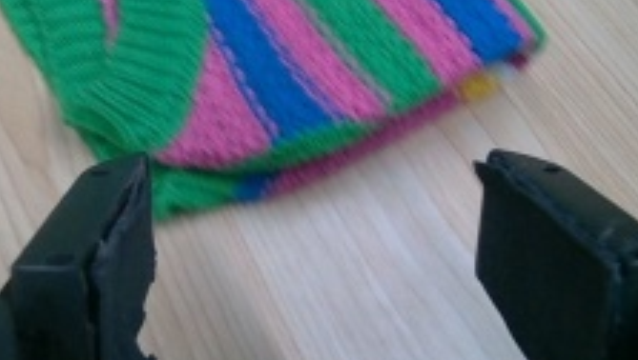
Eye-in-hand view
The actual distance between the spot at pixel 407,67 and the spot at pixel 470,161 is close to 35 mm.
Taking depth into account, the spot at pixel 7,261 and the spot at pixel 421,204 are 108 mm apart.
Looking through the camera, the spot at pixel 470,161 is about 186 mm away.
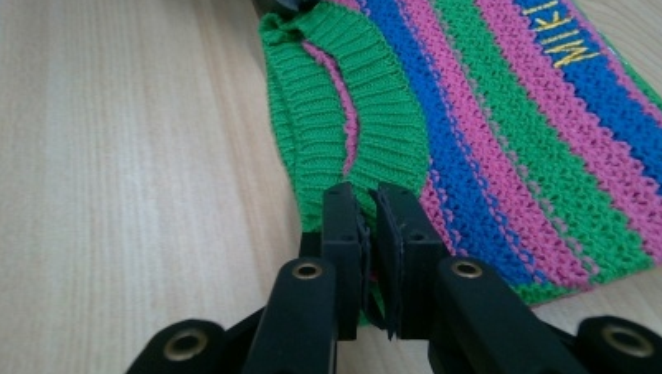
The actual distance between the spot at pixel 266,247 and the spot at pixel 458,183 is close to 63 mm.
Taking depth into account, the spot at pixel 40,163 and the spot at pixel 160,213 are 51 mm apart.
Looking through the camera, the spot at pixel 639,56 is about 171 mm away.
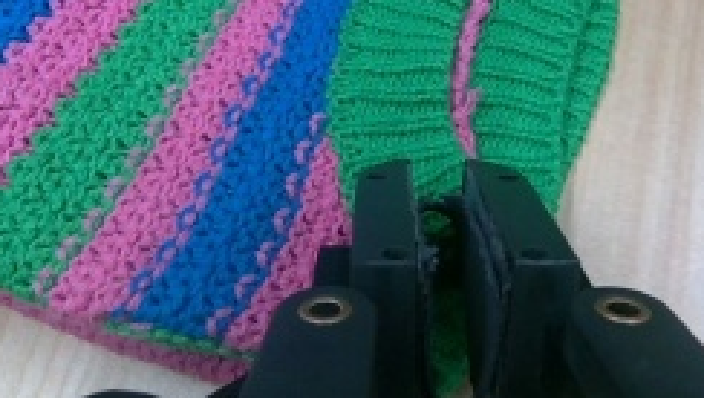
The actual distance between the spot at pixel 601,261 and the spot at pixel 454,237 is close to 32 mm.
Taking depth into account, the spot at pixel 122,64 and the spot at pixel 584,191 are 88 mm apart.
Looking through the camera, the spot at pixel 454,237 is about 99 mm away.
